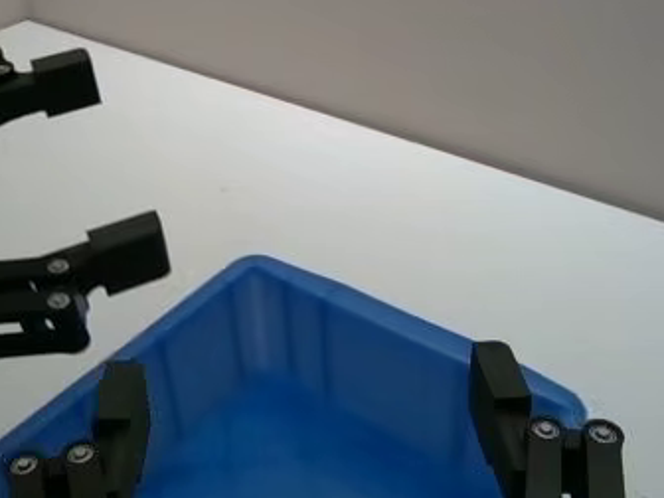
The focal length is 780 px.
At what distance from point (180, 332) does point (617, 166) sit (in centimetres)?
32.9

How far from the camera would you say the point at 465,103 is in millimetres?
580

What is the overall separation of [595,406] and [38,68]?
31.2 centimetres

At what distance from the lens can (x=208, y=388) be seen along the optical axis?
388 mm

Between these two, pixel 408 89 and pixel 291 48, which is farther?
pixel 291 48

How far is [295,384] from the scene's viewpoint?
1.345 feet

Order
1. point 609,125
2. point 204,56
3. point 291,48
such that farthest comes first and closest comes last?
point 204,56
point 291,48
point 609,125

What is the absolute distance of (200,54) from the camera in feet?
2.381

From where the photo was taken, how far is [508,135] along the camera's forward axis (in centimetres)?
57.2

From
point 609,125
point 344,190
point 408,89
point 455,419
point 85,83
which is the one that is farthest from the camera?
point 408,89

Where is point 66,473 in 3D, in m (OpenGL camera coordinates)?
(-0.050, -0.042, -0.146)

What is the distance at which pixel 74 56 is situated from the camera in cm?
23.8

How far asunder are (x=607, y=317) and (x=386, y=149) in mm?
225

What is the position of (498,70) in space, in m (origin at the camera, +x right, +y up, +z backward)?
(0.117, 0.127, -0.548)

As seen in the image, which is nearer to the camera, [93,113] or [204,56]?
[93,113]

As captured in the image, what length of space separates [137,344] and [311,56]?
37.2 cm

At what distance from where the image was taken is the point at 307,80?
66.2 cm

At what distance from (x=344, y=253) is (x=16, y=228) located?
232mm

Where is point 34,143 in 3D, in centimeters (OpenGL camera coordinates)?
(-24.8, 8.8, -62.9)

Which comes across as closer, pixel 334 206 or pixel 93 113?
pixel 334 206

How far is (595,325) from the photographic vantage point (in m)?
0.451

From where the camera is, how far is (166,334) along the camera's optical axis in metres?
0.349

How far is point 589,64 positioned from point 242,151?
265 mm
